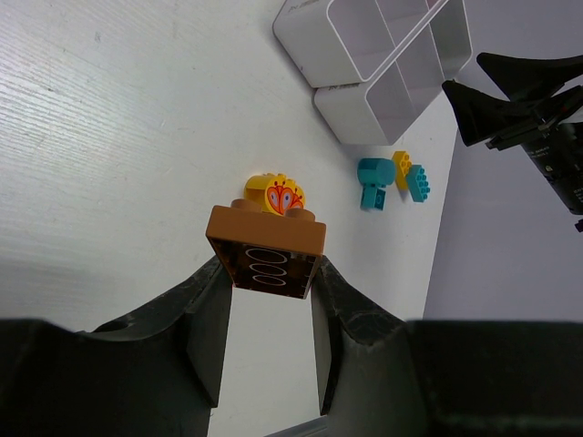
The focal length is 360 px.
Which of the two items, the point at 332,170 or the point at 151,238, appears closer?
the point at 151,238

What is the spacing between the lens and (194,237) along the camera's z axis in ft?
1.074

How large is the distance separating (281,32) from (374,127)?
5.88 inches

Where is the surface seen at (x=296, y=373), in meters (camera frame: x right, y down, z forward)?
(0.015, 0.201, 0.470)

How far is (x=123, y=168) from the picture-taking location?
10.73 inches

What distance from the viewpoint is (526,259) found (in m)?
0.755

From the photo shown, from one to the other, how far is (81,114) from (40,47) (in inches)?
1.74

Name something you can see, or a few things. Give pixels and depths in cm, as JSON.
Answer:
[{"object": "brown brick", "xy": [264, 242], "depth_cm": 9.3}]

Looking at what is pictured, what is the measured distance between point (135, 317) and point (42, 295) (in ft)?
0.686

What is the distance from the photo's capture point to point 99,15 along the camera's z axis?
24.7 centimetres

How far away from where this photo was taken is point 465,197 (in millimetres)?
859

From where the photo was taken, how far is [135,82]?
27.1 cm

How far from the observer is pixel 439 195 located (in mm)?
804

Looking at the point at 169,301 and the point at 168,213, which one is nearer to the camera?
the point at 169,301

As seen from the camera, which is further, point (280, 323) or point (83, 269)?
point (280, 323)

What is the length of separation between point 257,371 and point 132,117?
302mm

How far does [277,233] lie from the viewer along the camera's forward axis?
3.70 inches

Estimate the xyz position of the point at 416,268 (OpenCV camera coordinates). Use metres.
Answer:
(0.276, 0.097, 0.746)
